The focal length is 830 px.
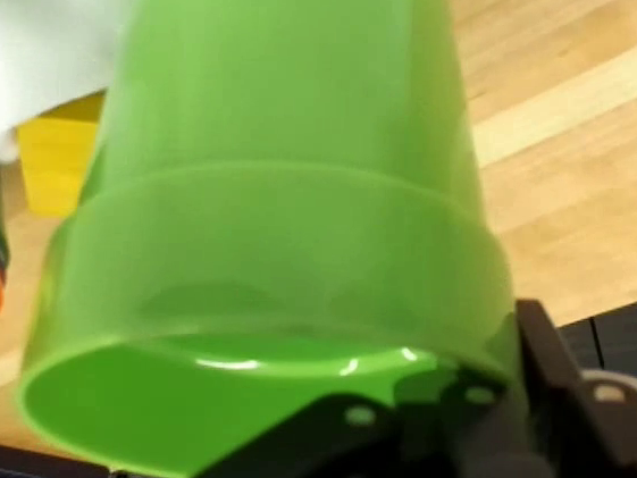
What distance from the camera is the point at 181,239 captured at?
11.7cm

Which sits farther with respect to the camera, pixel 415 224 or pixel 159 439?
pixel 159 439

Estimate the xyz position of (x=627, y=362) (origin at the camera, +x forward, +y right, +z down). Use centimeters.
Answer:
(243.8, 92.2, 37.0)

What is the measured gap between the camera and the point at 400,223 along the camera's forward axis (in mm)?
121

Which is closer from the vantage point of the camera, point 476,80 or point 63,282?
point 63,282

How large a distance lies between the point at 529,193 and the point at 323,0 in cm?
24.8

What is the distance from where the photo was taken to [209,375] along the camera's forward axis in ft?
0.599

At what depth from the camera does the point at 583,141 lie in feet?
1.123

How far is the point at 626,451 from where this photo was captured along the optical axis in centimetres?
10.8

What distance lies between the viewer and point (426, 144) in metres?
0.138

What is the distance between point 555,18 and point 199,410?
0.613ft

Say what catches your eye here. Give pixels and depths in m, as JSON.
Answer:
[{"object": "light green cup", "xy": [293, 89], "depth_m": 0.133}]

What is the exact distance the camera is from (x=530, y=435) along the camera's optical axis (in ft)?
0.416

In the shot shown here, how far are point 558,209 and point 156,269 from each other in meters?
0.303

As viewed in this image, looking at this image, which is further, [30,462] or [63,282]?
[30,462]

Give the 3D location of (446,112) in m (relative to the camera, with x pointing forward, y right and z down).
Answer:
(0.148, 0.023, -0.022)

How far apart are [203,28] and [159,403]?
77mm

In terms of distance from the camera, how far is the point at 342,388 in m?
0.186
